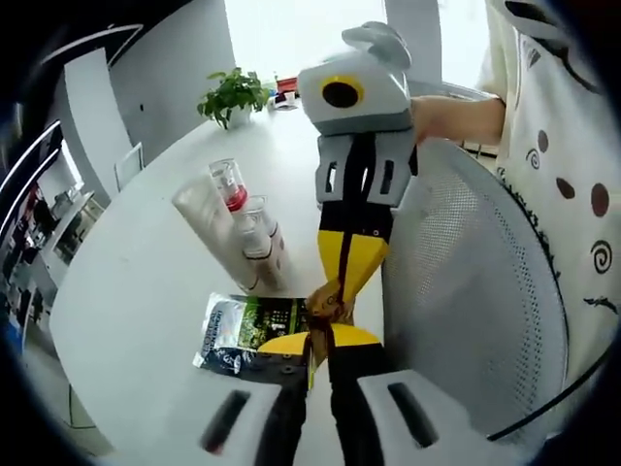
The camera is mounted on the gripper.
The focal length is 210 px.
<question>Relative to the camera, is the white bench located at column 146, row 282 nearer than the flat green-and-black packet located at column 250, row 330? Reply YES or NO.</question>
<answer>NO</answer>
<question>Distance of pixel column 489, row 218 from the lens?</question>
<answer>Approx. 0.157 metres</answer>
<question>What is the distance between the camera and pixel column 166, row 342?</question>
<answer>Approx. 0.217 metres</answer>
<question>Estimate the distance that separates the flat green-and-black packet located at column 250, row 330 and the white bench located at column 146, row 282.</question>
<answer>Approx. 0.268 metres</answer>
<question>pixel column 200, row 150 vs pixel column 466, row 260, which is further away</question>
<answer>Pixel column 200, row 150</answer>
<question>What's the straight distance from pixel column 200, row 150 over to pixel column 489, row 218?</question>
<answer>Approx. 0.991 metres</answer>
